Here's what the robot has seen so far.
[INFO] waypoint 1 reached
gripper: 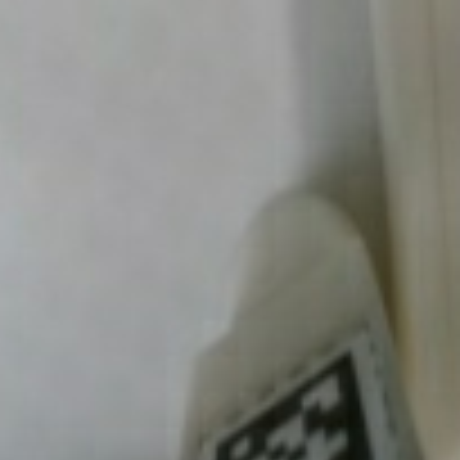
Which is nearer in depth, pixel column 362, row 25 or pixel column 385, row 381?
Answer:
pixel column 385, row 381
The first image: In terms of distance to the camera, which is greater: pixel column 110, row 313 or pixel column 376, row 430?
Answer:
pixel column 110, row 313
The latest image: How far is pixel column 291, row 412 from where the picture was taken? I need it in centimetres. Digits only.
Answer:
9.5
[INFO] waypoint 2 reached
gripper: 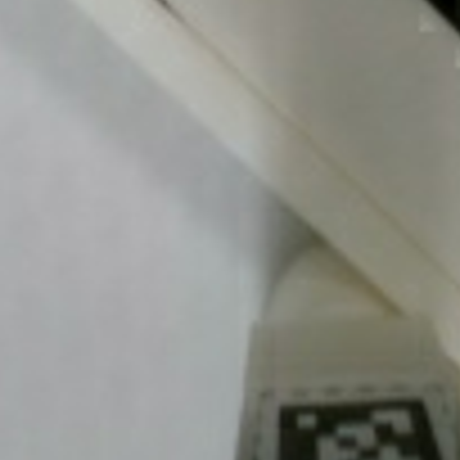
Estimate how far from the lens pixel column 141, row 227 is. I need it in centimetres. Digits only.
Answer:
14.8
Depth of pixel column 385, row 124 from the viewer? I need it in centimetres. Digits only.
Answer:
11.2
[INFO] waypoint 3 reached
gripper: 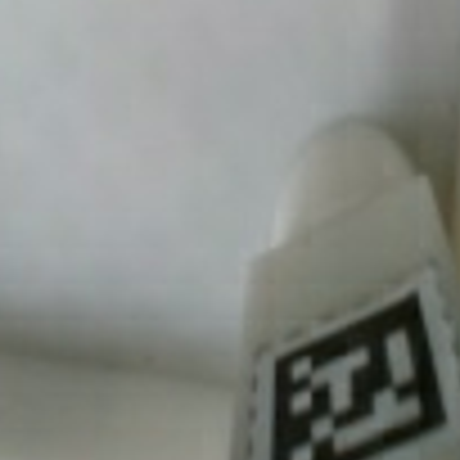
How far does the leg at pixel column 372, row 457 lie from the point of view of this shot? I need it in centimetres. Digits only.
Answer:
7.3
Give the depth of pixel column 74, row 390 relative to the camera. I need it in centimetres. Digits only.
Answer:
15.2
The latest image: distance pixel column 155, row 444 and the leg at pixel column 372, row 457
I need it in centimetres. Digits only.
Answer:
7.7
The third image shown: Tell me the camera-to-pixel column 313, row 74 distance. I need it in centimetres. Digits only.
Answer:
13.8
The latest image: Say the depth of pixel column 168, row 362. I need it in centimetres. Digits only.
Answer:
15.2
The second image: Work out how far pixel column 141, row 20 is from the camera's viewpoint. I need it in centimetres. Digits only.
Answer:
11.6
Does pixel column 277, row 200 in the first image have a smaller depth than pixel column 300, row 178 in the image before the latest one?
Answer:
No.
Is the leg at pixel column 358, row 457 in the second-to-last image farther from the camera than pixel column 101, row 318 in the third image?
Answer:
No.
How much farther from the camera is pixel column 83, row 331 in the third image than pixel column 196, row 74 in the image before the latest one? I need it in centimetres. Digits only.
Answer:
3.7
